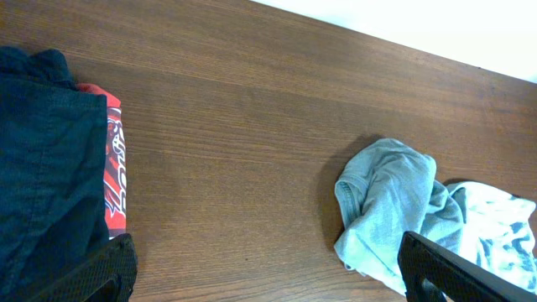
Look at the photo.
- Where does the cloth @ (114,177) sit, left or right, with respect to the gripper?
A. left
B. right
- A.
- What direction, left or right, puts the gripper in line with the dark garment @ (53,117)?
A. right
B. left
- B.
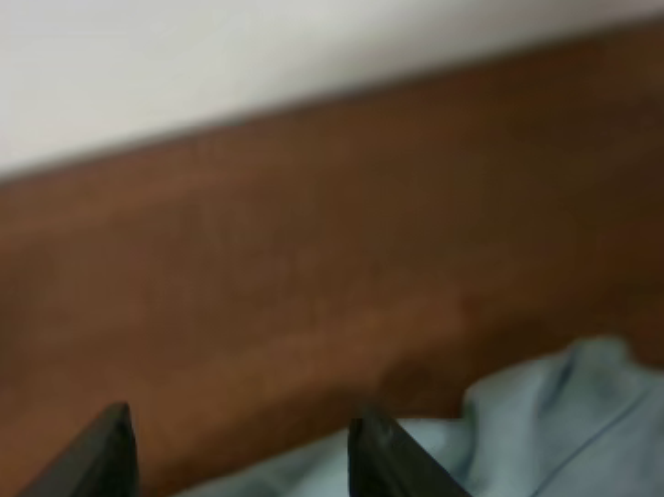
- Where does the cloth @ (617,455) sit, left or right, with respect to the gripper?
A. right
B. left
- A.
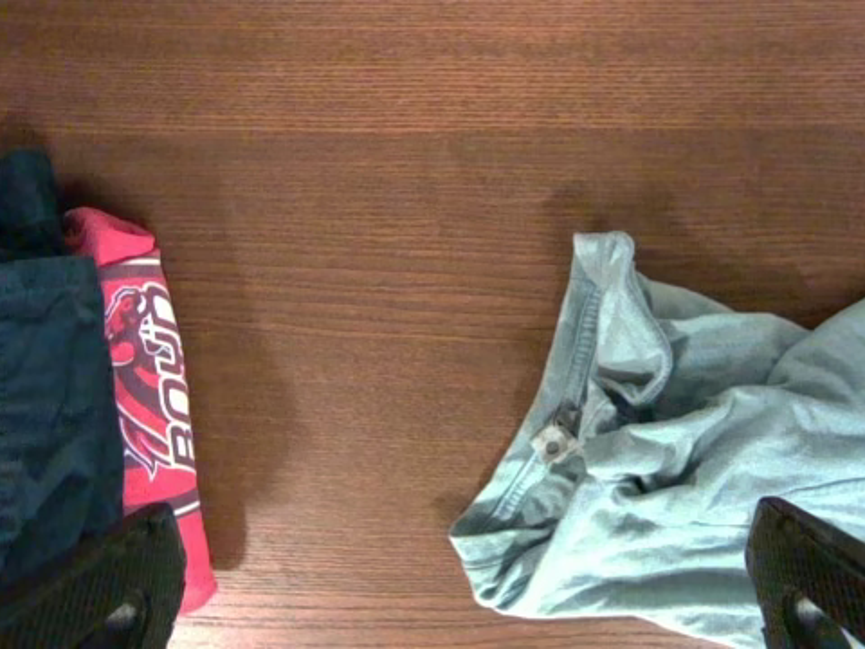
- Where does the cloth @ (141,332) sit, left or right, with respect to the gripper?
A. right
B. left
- B.
